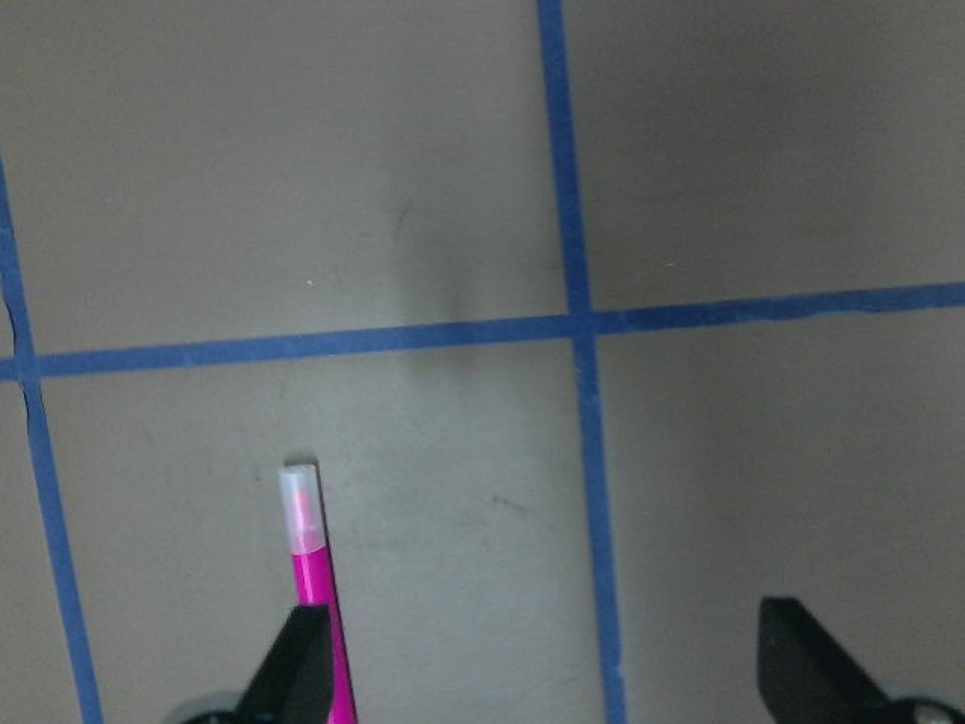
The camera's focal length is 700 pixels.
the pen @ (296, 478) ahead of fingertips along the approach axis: 5.4 in.
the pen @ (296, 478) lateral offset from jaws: Left 3.7 in.
